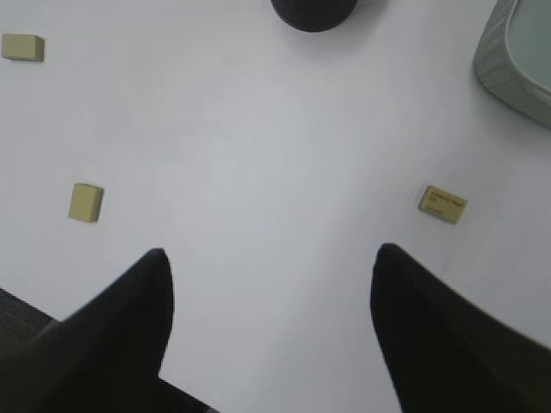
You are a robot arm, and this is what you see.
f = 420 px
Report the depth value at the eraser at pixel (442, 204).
about 0.347 m
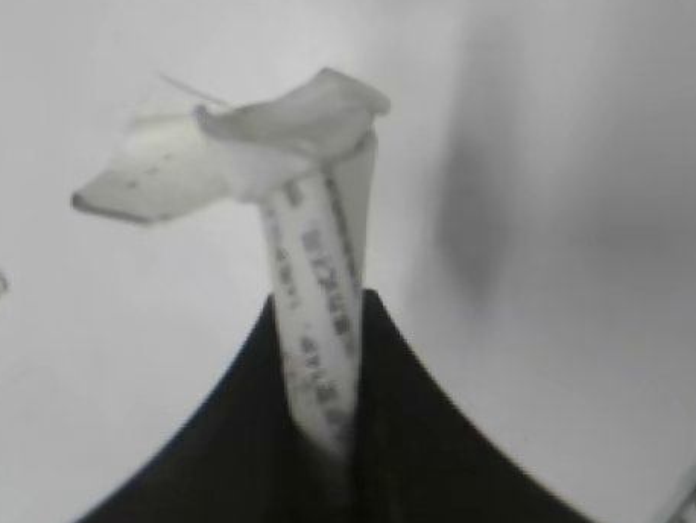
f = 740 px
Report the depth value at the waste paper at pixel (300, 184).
about 0.084 m
